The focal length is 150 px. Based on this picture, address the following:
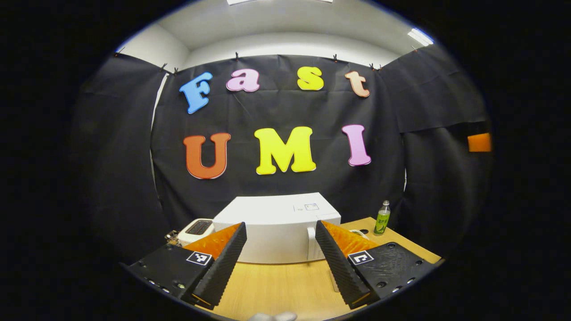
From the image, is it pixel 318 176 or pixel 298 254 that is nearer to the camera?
pixel 298 254

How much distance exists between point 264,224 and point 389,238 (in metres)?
0.553

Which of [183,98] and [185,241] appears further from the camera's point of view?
[183,98]

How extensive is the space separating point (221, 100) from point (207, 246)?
2.864 feet

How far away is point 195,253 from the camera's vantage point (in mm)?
66

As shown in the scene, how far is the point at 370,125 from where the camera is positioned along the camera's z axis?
784 millimetres

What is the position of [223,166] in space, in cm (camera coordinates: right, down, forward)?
(-33.0, 2.1, 72.1)

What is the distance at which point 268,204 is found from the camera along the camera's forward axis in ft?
1.589

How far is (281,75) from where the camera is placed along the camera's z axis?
756 millimetres

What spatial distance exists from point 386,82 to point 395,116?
1.223ft

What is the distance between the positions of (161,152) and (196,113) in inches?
13.85

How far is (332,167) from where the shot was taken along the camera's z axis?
78.1cm

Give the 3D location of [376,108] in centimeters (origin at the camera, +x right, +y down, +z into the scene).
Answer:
(63.3, -42.6, 76.6)

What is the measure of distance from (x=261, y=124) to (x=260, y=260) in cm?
73.1

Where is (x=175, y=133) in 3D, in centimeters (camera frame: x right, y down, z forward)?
(-66.0, -20.3, 66.0)

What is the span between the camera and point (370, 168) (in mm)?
784

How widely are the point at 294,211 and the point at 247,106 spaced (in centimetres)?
67.9

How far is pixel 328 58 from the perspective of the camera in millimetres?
784

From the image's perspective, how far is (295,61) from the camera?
758mm

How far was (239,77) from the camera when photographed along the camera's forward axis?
728mm
